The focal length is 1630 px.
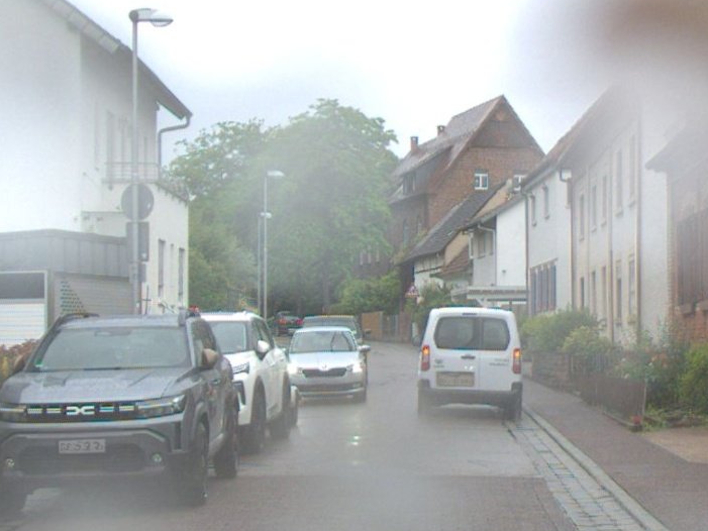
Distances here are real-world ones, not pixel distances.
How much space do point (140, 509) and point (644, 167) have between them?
2385 centimetres

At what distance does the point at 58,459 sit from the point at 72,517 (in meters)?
0.92

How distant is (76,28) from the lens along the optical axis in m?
36.7

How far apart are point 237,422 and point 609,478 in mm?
3842

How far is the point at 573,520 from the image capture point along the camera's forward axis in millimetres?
13159

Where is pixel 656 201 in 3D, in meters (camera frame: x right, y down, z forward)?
(6.79, -1.38, 36.27)

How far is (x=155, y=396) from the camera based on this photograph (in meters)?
13.6

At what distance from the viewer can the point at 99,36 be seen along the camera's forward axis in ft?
120

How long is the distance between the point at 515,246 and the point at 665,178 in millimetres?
42166

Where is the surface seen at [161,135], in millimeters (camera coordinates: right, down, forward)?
(-5389, -3470, 46458)

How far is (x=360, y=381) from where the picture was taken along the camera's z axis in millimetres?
32416

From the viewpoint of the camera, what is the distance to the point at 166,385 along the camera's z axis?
1378cm

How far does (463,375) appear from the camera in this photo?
26.7 meters

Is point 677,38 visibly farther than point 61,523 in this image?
Yes

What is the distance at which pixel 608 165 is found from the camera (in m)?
44.1

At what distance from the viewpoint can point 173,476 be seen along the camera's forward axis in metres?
13.5

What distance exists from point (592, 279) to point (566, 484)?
3185cm

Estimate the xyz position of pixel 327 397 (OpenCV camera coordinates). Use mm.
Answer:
(-505, 2483, 32337)

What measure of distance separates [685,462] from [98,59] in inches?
903
